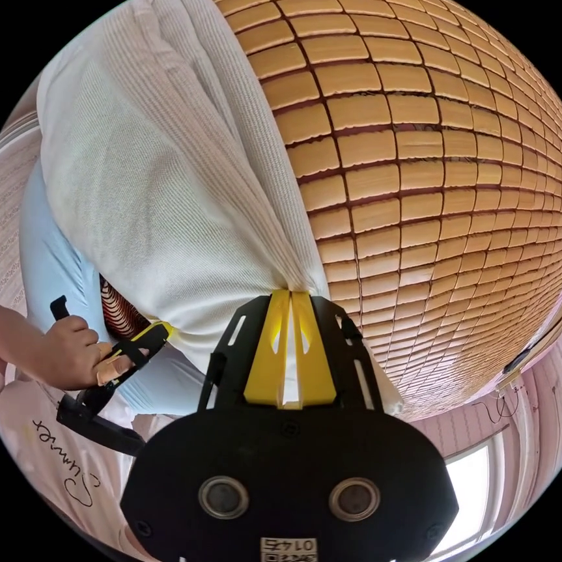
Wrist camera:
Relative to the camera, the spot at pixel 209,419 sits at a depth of 1.8 inches.
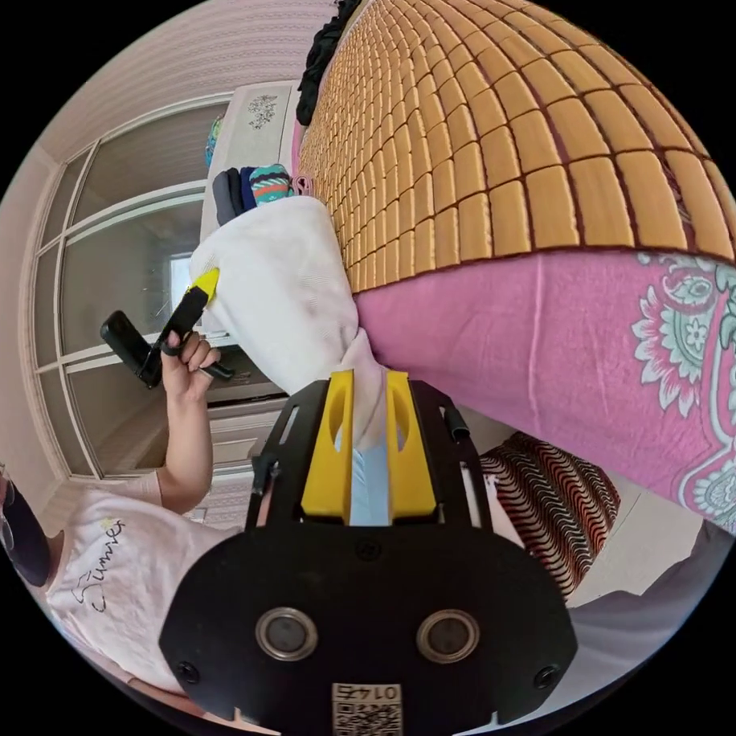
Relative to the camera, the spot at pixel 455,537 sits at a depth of 1.7 inches.
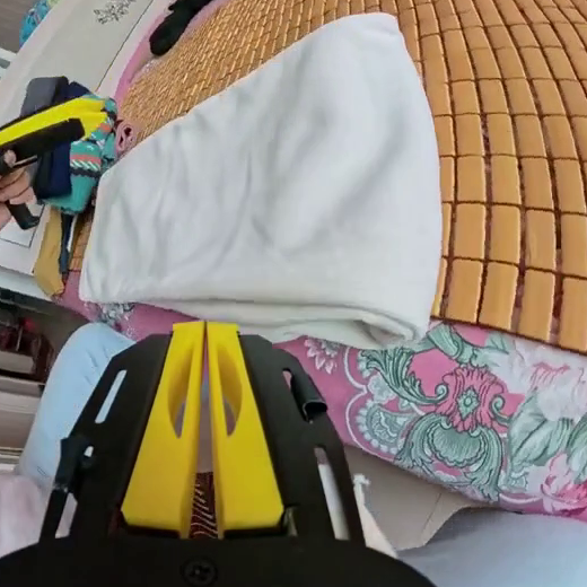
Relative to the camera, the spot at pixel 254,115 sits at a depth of 13.8 inches.
